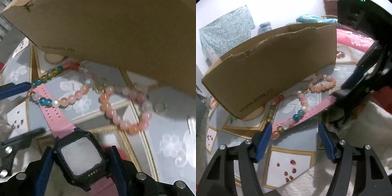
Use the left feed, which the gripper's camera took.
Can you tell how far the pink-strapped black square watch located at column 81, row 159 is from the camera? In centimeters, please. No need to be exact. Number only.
11
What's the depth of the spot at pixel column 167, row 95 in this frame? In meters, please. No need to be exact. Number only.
0.13
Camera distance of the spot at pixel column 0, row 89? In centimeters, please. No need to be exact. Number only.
14
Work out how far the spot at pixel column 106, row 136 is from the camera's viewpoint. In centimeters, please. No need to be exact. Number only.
13
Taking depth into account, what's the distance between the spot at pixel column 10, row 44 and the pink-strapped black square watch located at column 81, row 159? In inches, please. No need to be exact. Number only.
75
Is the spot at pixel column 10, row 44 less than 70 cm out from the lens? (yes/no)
No.
